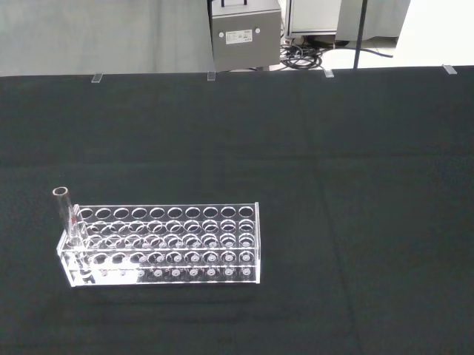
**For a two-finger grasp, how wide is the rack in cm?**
About 10.4 cm across.

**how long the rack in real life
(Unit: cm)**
Looks like 25.1 cm.

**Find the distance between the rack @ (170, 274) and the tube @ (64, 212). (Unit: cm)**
My estimate is 16.2 cm.

